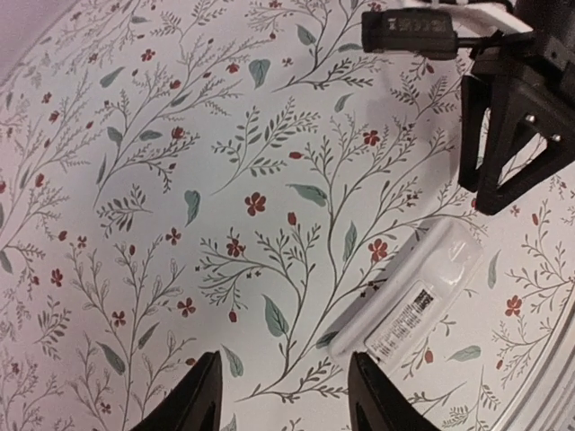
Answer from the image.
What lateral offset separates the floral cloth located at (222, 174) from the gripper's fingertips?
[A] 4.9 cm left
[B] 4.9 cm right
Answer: [A]
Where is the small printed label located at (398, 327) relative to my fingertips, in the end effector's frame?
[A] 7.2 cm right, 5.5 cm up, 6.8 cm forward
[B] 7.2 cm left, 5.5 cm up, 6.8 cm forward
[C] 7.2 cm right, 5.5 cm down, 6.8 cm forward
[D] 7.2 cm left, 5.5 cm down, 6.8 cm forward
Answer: [C]
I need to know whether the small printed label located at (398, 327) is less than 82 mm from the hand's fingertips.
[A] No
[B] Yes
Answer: [A]
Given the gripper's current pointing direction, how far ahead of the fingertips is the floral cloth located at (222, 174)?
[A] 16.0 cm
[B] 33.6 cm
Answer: [A]
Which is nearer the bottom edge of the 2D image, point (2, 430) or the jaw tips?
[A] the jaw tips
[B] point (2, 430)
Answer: [B]
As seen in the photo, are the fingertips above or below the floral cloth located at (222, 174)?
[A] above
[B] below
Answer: [B]
